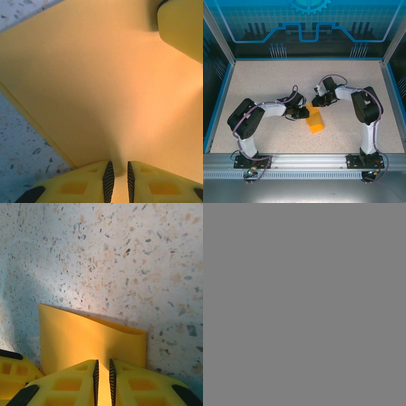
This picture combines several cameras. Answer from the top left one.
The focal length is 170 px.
Expressed in the hand's own frame, the displacement to the paper located at <107, 88> is 5 mm to the left, 44 mm up and 8 mm forward.
